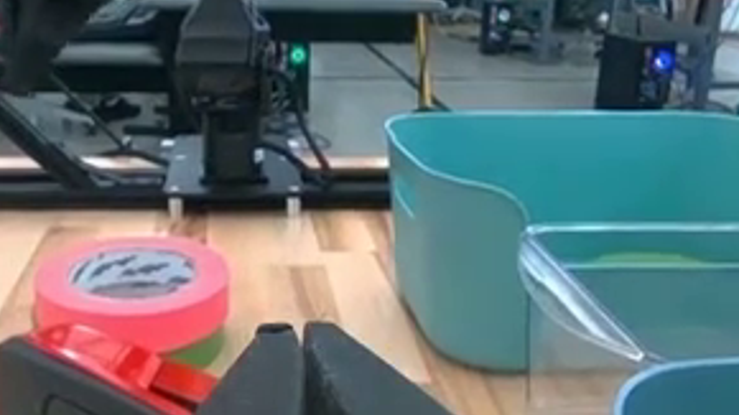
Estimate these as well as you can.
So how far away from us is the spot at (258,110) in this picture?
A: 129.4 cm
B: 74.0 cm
B
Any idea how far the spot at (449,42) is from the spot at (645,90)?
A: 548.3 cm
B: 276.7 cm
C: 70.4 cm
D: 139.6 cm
D
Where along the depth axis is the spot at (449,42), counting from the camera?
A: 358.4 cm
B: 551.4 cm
B
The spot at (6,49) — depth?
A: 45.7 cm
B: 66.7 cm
A
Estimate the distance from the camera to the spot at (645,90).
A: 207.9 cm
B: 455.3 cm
B
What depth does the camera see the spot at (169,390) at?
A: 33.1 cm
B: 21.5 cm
A
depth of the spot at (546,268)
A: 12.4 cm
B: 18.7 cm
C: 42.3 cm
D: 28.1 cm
C
